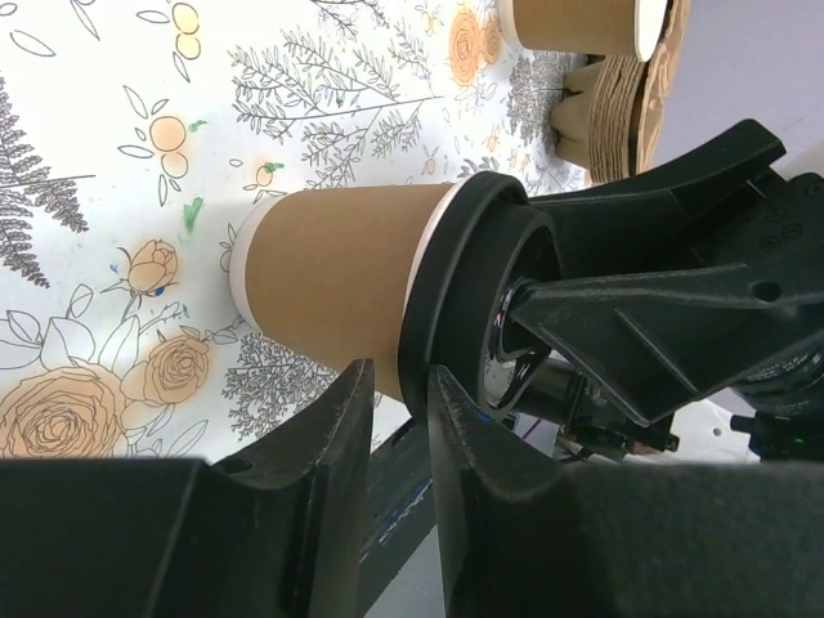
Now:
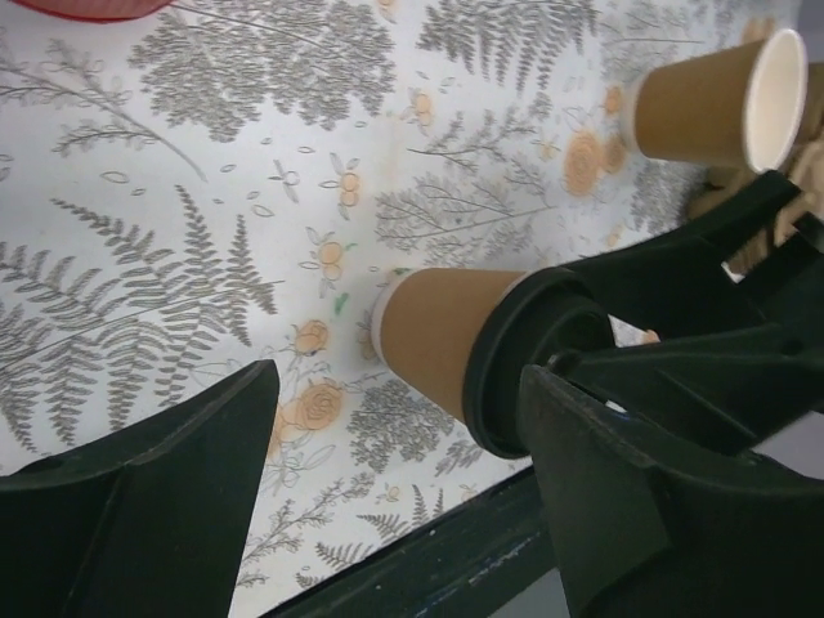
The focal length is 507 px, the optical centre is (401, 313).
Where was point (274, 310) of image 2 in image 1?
[83, 225]
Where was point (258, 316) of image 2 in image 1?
[54, 234]
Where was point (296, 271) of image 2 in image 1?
[115, 159]
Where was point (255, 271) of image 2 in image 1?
[35, 155]
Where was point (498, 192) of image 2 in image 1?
[382, 68]
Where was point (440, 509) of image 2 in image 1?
hidden
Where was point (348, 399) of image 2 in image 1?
[219, 354]
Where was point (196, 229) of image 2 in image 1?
out of view
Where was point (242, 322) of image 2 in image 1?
[25, 246]
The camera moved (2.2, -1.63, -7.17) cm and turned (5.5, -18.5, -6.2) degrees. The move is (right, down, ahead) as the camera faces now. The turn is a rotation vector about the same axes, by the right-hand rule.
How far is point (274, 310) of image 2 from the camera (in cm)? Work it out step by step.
Same point in image 1: (83, 225)
Lens distortion: small
With the camera's turn undone = (83, 225) rotated by (-5.5, 18.5, 6.2) degrees = (288, 262)
Parallax in y = 262 - 310 = -48 px
Pixels from centre = 262 - 313 = -51 px
Depth = (focal length * move down - pixels from centre * move ahead) / parallax = (507 * (-1.63) - (-51) * (-7.17)) / (-48) = (-826.41 - 365.67) / (-48) = -1192.08 / (-48) = 24.8 cm
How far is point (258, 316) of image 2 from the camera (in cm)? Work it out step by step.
Same point in image 1: (54, 234)
Lens distortion: small
With the camera's turn undone = (54, 234) rotated by (-5.5, 18.5, 6.2) degrees = (265, 268)
Parallax in y = 268 - 316 = -48 px
Pixels from centre = 268 - 313 = -45 px
Depth = (focal length * move down - pixels from centre * move ahead) / parallax = (507 * (-1.63) - (-45) * (-7.17)) / (-48) = (-826.41 - 322.65) / (-48) = -1149.06 / (-48) = 23.9 cm
